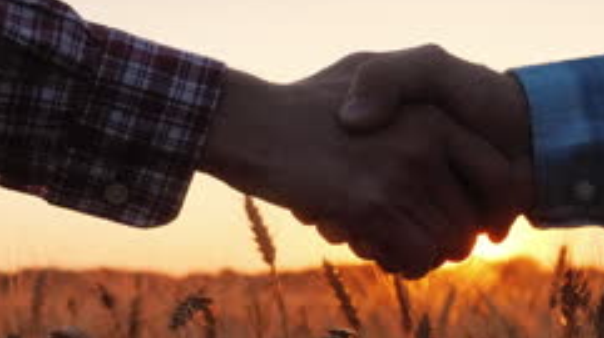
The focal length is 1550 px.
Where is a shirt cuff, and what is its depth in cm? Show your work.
Pixel: (136, 128)
Edges: (106, 216), (164, 46)
Span in pixels = √((164 − 106)² + (216 − 46)²) = 180 px
Actual span ≈ 10.0 cm
Depth = focal length × actual span ÷ span in pixels = 1550 × 10.0 ÷ 180 = 86.1 cm
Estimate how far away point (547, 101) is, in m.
0.882
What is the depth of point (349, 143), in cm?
94.0
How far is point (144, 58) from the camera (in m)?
0.851
